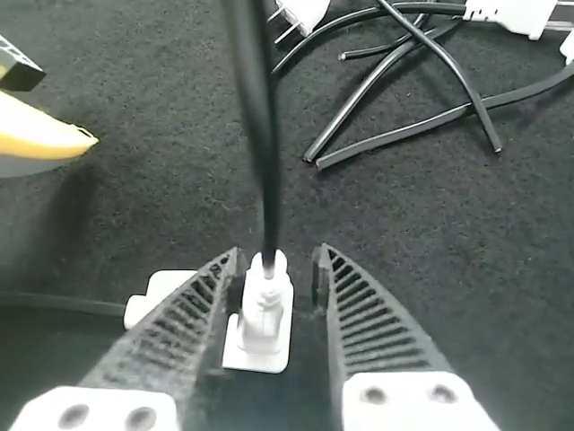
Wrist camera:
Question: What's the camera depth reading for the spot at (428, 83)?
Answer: 0.193 meters

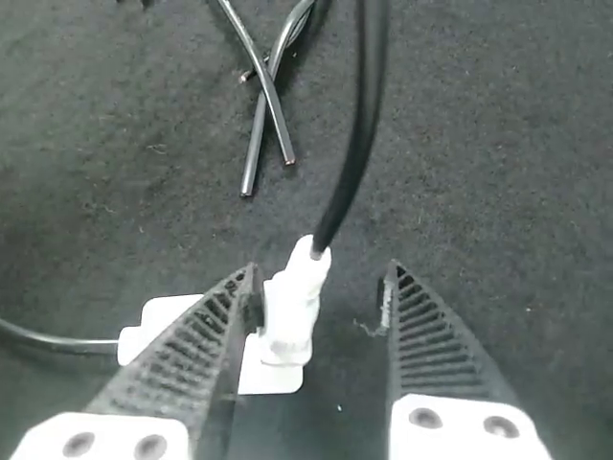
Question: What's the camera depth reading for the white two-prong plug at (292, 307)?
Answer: 0.119 meters

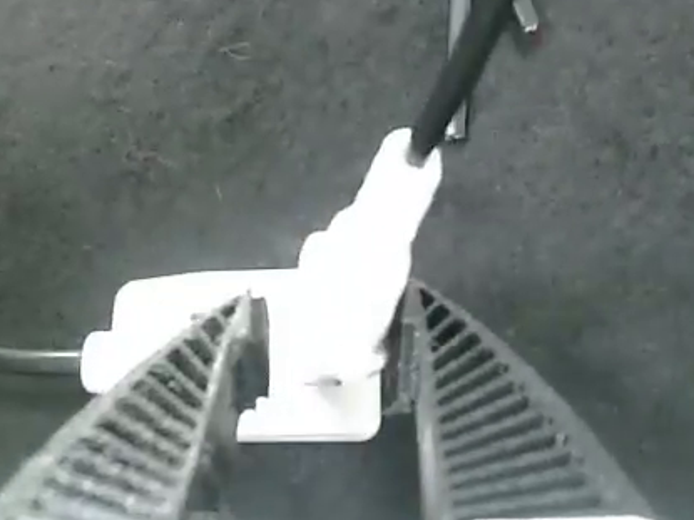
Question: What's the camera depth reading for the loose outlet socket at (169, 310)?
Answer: 0.147 meters

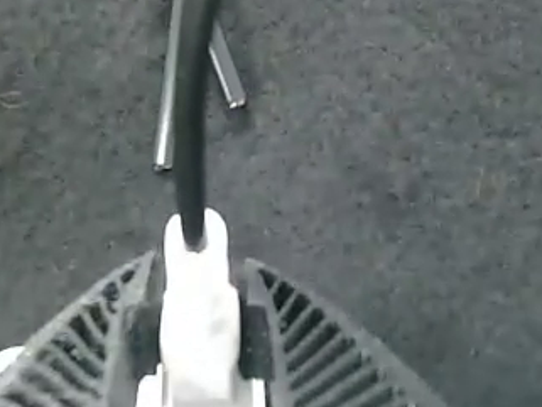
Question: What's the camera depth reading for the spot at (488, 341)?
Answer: 0.152 meters

